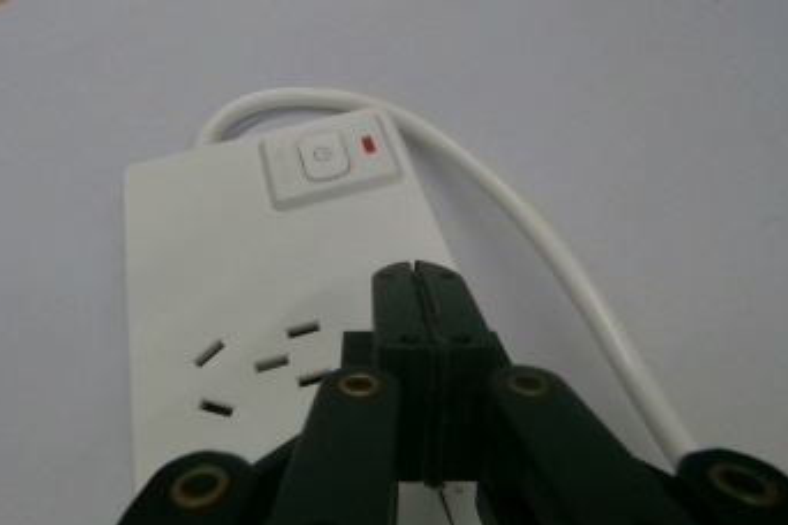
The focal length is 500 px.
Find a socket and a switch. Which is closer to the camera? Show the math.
Socket: pixel (263, 367), depth ~ 11.9 cm
Switch: pixel (321, 162), depth ~ 14.7 cm
Depths: 11.9 < 14.7
Closer to the camera: socket
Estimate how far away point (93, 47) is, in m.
0.222
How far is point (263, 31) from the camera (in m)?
0.221
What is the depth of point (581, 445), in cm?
6.0
